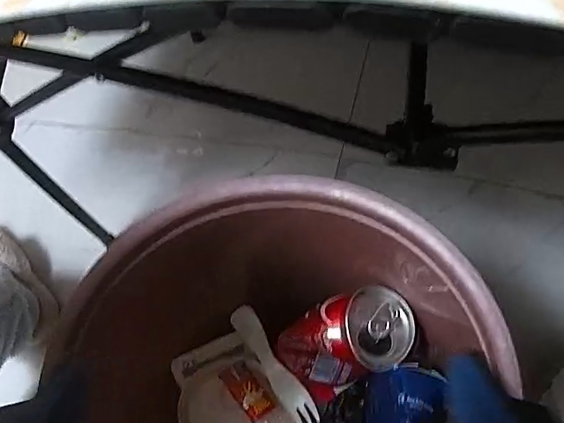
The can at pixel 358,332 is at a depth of 29.2 centimetres.
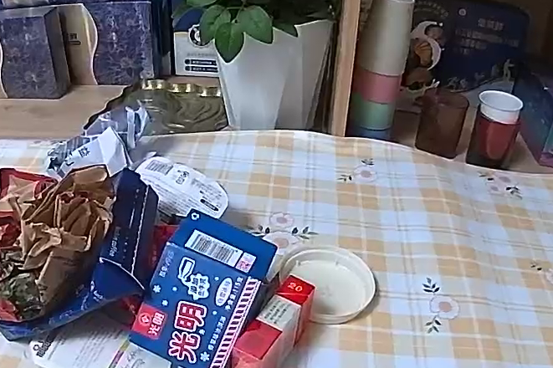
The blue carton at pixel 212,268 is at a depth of 38.0 centimetres.
